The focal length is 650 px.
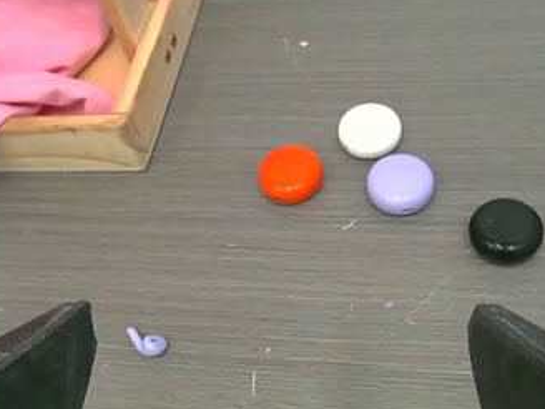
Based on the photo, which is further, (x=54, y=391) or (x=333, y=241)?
(x=333, y=241)

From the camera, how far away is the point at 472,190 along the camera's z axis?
1.580 feet

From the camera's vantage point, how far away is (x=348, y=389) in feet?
1.33

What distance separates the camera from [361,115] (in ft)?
1.70

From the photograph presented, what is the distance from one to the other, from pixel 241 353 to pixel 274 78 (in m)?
0.26

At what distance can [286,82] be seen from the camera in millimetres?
583

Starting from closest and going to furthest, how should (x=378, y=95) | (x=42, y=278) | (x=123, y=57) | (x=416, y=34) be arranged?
(x=42, y=278), (x=378, y=95), (x=416, y=34), (x=123, y=57)

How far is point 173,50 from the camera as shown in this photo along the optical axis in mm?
598

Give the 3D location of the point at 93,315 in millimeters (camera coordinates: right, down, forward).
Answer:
(-129, 80, 471)

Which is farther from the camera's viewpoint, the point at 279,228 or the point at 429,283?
the point at 279,228

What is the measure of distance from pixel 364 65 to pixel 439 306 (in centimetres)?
24.2

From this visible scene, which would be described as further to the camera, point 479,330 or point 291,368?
point 291,368

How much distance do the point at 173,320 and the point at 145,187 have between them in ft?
0.42

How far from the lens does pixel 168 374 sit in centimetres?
43.4

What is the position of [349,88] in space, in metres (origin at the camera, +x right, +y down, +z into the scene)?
(0.067, -0.099, 0.565)

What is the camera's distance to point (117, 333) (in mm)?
459

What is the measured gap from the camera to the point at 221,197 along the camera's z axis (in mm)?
518

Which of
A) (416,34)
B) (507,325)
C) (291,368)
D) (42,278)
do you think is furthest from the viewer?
(416,34)

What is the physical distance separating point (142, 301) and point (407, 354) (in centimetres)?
19.2

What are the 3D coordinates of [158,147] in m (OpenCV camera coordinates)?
(-0.096, -0.048, 0.561)

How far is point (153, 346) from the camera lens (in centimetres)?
43.7

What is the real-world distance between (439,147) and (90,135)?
273 mm

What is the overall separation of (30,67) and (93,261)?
0.656 ft
